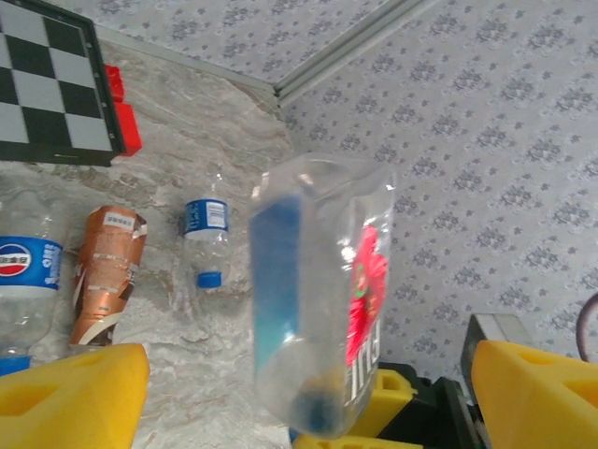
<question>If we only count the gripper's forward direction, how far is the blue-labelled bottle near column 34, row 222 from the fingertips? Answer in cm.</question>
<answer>21.3 cm</answer>
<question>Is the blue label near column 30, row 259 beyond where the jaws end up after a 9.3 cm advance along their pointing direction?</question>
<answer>yes</answer>
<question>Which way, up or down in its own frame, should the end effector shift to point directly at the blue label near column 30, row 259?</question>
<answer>down</answer>
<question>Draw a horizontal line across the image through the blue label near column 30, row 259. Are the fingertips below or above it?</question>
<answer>below</answer>
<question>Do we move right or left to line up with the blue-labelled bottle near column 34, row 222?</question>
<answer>left</answer>
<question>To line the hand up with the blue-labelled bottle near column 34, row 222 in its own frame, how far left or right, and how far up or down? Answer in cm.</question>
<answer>23.7 cm left, then 6.1 cm down</answer>
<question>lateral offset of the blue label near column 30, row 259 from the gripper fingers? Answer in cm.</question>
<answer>23.0 cm left</answer>
